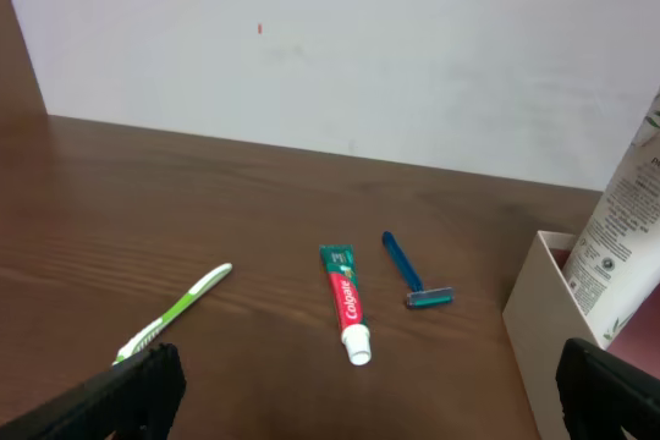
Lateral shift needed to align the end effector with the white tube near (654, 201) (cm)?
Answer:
Right: 16.5cm.
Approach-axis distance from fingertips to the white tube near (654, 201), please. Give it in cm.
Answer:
About 13.4cm.
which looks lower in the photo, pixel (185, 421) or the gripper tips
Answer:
Pixel (185, 421).
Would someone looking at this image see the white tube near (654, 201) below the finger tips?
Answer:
No.
